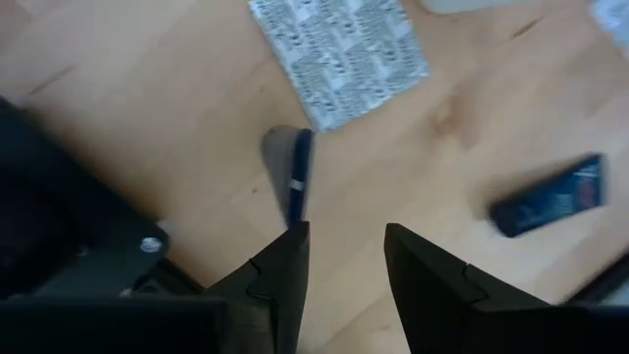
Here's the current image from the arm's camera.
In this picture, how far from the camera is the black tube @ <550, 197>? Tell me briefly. The range from the camera to the black tube @ <550, 197> is 23.3 cm.
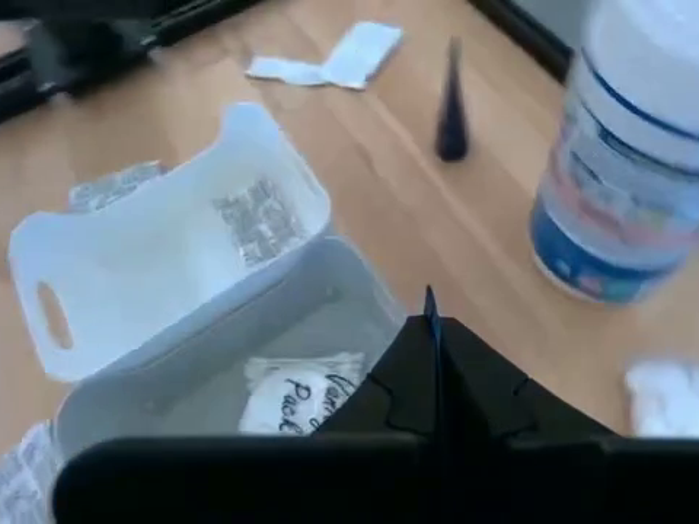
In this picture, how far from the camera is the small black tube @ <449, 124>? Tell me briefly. The range from the camera to the small black tube @ <449, 124> is 35.9 cm.
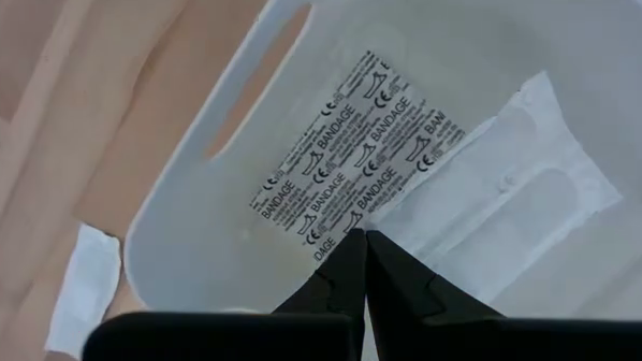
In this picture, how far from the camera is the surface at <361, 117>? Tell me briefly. The range from the camera to the surface at <361, 117> is 15.6 cm.
